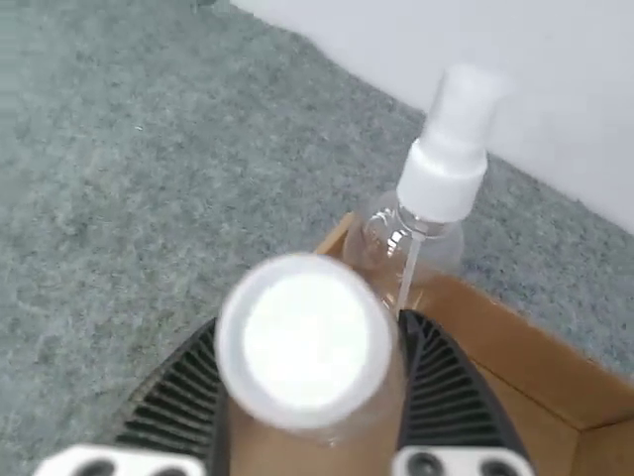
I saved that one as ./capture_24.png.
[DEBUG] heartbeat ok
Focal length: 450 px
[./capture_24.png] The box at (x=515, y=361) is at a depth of 21 centimetres.
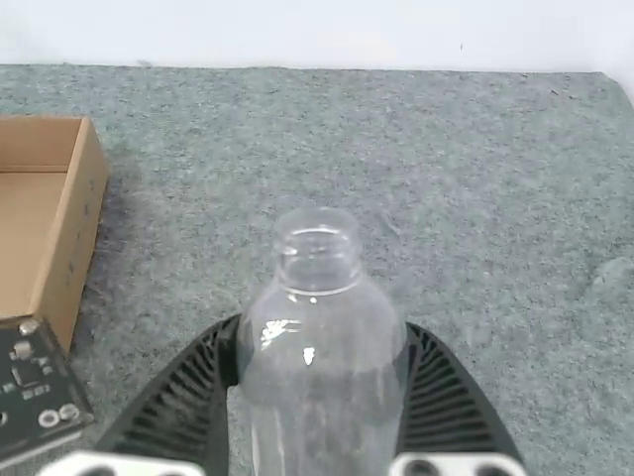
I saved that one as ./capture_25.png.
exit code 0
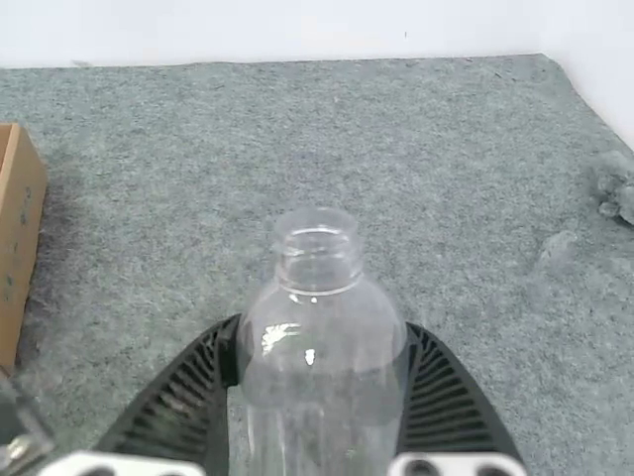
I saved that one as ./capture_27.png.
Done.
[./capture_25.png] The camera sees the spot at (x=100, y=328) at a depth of 27 centimetres.
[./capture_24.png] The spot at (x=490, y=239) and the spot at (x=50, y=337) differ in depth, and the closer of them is the spot at (x=50, y=337).
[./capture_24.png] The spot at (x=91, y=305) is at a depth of 22 centimetres.
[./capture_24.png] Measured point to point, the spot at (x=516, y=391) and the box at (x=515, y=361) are 2 centimetres apart.
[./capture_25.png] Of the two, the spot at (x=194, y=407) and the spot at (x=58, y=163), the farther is the spot at (x=58, y=163).
